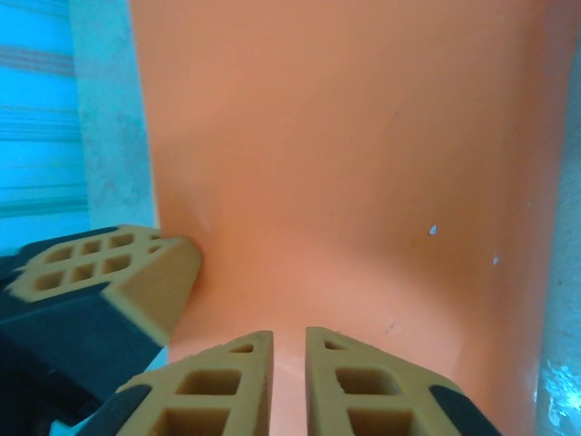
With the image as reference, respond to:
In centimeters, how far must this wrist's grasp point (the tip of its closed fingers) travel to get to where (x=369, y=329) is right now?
10.9

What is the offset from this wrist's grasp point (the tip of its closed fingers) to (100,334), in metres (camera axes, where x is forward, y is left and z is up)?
(0.034, 0.068, -0.009)

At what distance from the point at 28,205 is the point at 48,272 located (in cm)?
52.9

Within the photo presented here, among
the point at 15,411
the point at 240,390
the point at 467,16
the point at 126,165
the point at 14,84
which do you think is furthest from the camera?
the point at 14,84

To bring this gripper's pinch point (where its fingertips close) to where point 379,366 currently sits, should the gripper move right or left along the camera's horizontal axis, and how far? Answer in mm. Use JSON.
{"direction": "right", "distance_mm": 18}

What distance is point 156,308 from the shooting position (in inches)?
5.34

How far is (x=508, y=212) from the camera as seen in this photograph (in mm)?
151

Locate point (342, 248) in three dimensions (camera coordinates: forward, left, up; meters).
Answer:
(0.192, -0.029, -0.017)

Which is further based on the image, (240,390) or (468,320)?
(468,320)

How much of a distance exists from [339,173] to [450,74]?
0.220ft

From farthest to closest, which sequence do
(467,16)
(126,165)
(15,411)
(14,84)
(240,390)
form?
(14,84) > (126,165) > (467,16) > (15,411) > (240,390)

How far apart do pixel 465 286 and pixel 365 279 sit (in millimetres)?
48

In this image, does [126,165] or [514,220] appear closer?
[514,220]

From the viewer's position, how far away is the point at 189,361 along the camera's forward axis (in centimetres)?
7.4

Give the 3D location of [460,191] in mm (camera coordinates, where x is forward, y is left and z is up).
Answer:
(158, -76, 11)

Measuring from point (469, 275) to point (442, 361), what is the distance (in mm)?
47

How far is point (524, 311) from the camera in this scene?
0.502 ft

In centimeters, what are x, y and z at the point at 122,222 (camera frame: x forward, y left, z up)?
(47.9, 22.4, -1.0)

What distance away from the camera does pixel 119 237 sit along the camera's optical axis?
15.8 centimetres

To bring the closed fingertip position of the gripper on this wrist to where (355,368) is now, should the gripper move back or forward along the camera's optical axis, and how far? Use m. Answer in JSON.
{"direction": "back", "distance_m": 0.022}

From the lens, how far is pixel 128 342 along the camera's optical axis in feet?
0.438

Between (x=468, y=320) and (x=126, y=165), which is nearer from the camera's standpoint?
(x=468, y=320)

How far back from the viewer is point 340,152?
183 millimetres

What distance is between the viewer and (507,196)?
15.0 cm

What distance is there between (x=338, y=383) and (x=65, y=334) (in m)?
0.104

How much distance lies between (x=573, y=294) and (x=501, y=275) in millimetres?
25

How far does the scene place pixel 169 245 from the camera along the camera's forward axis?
148 millimetres
